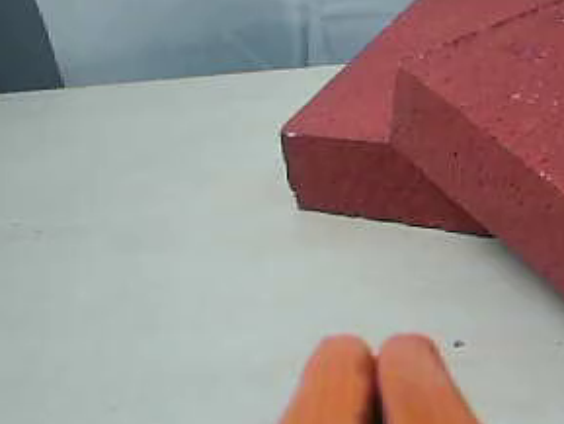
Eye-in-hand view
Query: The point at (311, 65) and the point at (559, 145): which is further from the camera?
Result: The point at (311, 65).
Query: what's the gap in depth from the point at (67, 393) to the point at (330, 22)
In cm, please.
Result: 31.7 centimetres.
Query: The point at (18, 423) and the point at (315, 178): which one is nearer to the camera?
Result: The point at (18, 423).
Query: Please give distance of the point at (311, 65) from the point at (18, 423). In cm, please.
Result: 42.8 centimetres.
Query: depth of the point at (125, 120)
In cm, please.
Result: 67.9 centimetres.
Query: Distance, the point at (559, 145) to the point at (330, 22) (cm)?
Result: 39.8 centimetres.
